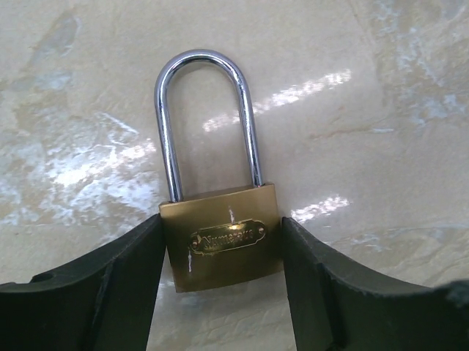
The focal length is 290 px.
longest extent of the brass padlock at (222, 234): 0.12 m
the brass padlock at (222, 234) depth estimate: 0.14 m
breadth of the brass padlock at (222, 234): 0.05 m
